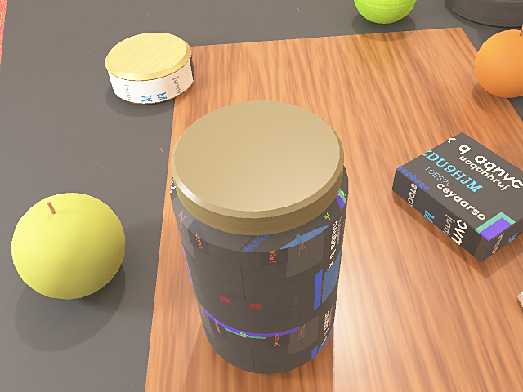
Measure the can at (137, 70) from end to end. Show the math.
Physical span ≈ 8.1 cm
Opposite edges: (108, 75), (192, 61)
Span in pixels = √((192 − 108)² + (75 − 61)²) = 85 px
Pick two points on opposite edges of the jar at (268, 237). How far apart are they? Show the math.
Physical span ≈ 7.7 cm
Opposite edges: (181, 237), (342, 237)
Span in pixels = 342 − 181 = 161 px
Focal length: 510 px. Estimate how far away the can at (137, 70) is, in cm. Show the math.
Distance = focal length × physical span ÷ span in pixels = 510 × 8.1 ÷ 85 = 48.6 cm
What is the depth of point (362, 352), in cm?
31.7
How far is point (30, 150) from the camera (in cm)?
46.6
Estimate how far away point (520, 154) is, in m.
0.431
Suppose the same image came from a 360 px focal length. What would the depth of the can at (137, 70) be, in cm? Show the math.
Distance = focal length × physical span ÷ span in pixels = 360 × 8.1 ÷ 85 = 34.3 cm
